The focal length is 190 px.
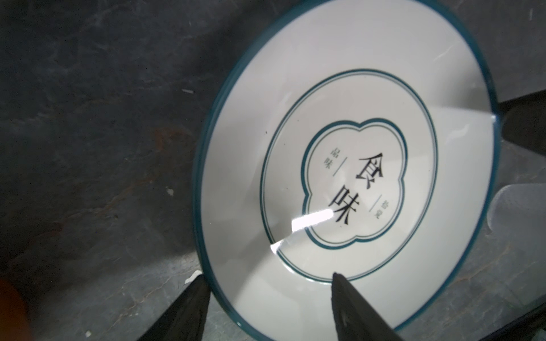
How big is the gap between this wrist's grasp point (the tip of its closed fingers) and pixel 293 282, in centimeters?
3.3

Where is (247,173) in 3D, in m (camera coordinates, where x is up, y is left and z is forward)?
(0.000, 0.012, 0.101)

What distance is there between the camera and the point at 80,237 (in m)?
0.102

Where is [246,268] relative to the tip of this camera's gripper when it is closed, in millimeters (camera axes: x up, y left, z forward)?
(2, 13, 12)

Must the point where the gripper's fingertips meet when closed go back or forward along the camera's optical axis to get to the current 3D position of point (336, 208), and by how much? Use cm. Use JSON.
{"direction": "forward", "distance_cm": 2.9}

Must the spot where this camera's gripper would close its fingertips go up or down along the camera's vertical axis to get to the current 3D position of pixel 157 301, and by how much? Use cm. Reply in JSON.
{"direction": "down", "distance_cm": 2.4}

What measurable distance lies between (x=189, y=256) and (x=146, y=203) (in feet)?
0.129

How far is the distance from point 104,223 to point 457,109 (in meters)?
0.223

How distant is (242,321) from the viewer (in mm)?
104

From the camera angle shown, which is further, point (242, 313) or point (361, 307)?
point (242, 313)

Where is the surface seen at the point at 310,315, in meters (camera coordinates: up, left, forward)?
(-0.086, -0.026, 0.124)

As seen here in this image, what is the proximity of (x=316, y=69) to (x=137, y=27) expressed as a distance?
89 millimetres

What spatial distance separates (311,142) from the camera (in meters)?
0.110

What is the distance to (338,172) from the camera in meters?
0.119

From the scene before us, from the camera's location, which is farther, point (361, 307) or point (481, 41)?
point (481, 41)

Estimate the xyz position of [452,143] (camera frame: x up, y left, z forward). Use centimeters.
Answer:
(2.0, -12.5, 13.2)

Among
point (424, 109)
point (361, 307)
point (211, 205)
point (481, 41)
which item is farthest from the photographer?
point (481, 41)

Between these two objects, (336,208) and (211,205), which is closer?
(211,205)

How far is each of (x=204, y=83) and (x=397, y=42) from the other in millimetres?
105

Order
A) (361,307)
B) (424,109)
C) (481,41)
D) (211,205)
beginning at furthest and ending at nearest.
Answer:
1. (481,41)
2. (424,109)
3. (211,205)
4. (361,307)

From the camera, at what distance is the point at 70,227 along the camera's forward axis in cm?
10.0

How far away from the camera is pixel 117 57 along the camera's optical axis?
92mm

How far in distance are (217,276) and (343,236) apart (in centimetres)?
8.3

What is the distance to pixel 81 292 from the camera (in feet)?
0.350

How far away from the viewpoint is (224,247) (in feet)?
0.325

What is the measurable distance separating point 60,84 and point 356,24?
14.1 cm

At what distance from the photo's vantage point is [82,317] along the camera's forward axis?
0.109 metres
